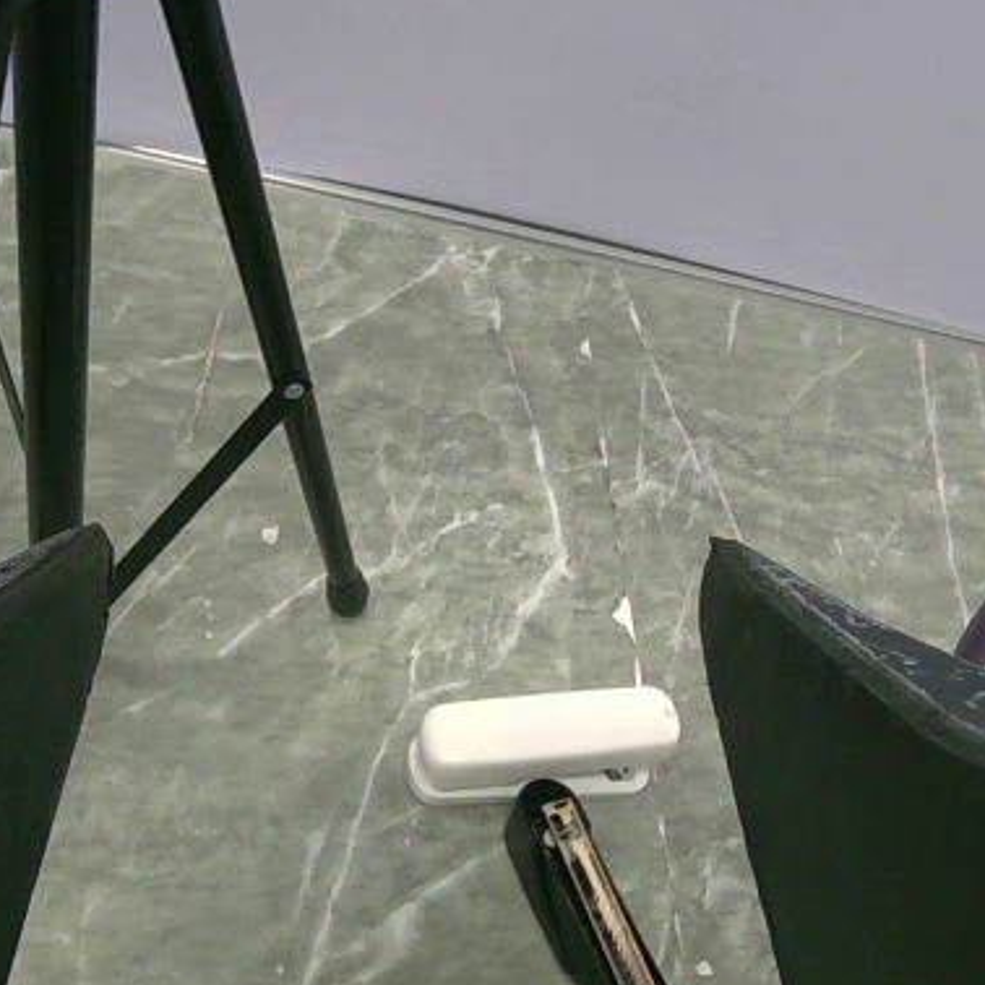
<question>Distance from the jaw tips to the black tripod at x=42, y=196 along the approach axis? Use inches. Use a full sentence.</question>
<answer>The forward offset of the black tripod at x=42, y=196 from the gripper's fingertips along the tool axis is 4.9 in.</answer>
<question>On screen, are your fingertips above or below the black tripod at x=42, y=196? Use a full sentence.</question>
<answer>The fingertips appear below the black tripod at x=42, y=196 in the 2D image.</answer>
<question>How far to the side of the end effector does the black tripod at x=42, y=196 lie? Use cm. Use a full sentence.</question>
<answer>I need to move sideways to line up with the black tripod at x=42, y=196, and the move is 9.5 cm to the left.</answer>
